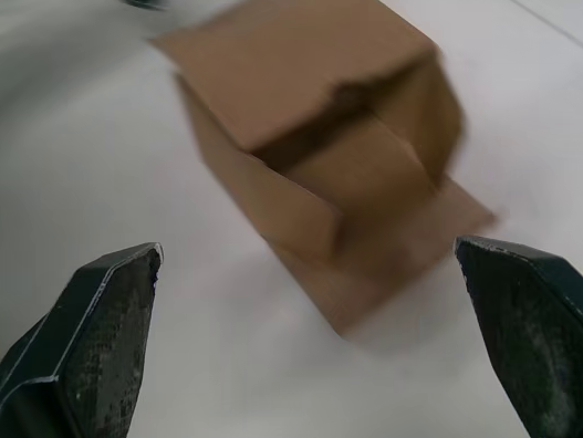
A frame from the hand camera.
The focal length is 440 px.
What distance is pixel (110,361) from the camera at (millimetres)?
68 millimeters
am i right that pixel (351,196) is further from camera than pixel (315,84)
yep
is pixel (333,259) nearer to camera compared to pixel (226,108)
nope
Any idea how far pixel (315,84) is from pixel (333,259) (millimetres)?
79 millimeters
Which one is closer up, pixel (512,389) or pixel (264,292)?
pixel (512,389)
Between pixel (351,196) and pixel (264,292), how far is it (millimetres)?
65 millimeters
